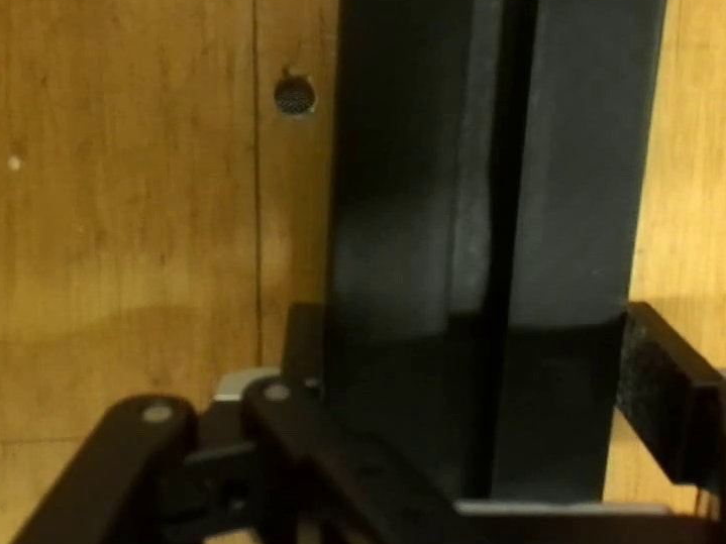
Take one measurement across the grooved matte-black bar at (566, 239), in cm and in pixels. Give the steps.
True size ≈ 2.5 cm
Opposite edges: (516, 234), (633, 247)
Size in pixels = √((633 - 516)² + (247 - 234)²) = 118 px
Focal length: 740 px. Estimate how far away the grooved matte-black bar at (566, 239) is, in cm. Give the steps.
Distance = focal length × true size / size in pixels = 740 × 2.5 / 118 = 15.7 cm
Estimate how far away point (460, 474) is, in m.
0.164
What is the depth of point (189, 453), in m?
0.111
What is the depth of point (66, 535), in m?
0.086
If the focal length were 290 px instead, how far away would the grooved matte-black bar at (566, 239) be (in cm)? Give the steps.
Distance = focal length × true size / size in pixels = 290 × 2.5 / 118 = 6.1 cm
